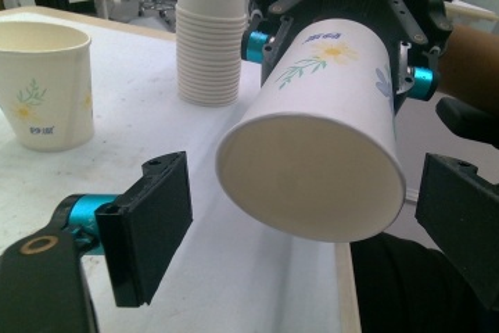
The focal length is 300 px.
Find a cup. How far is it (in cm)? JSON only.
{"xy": [38, 74], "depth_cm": 19.7}
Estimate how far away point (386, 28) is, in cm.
17.1
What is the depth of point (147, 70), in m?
0.393
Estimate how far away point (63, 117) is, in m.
0.223
